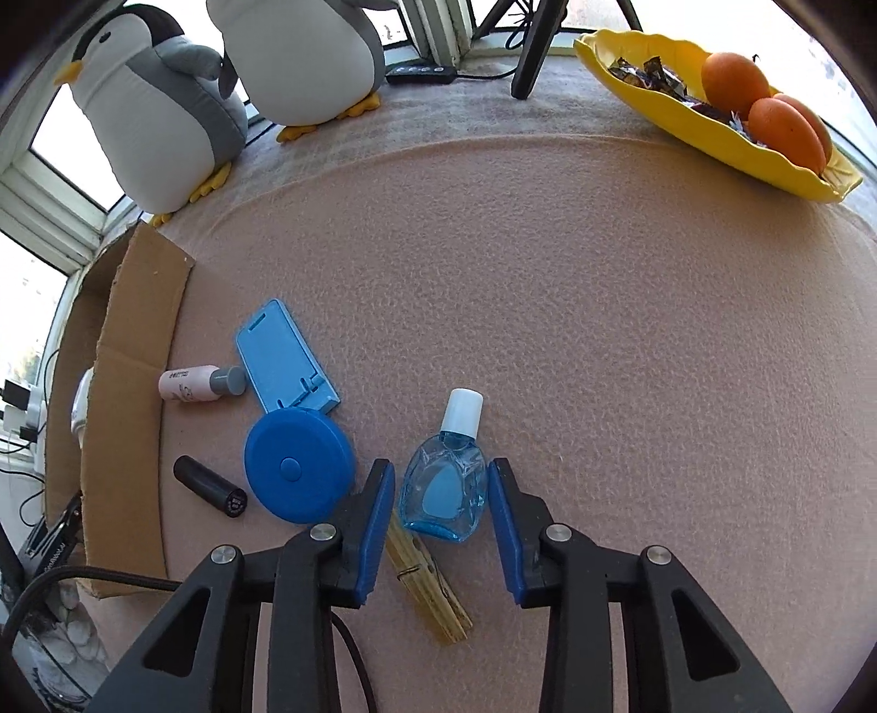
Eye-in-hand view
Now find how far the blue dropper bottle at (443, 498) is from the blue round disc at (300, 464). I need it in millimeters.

60 millimeters

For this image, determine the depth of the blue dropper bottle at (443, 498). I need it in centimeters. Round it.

11 centimeters

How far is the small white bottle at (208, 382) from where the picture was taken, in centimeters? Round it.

15 centimeters

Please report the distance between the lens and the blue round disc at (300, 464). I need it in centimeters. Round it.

12 centimeters

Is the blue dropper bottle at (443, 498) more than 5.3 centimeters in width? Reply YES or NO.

NO

